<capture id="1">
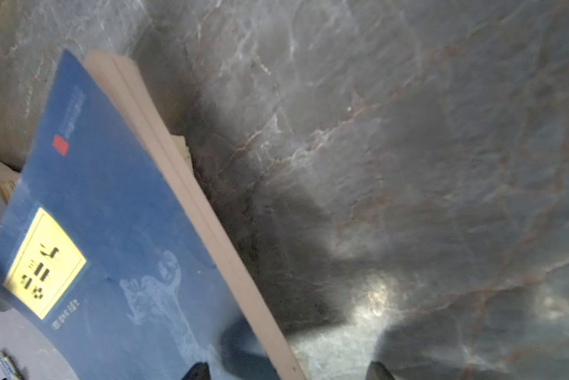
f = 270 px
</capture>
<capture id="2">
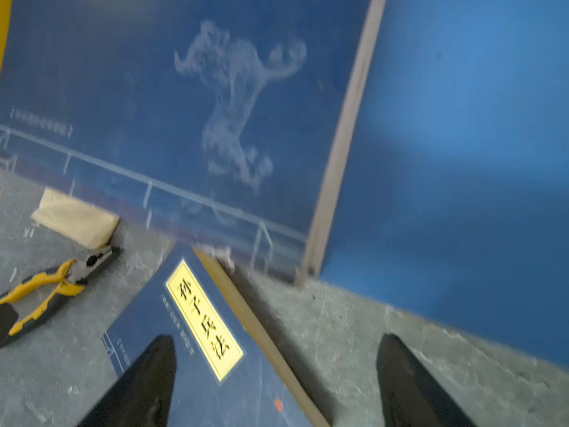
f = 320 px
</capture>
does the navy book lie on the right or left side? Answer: Left.
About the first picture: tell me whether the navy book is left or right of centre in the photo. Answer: Left.
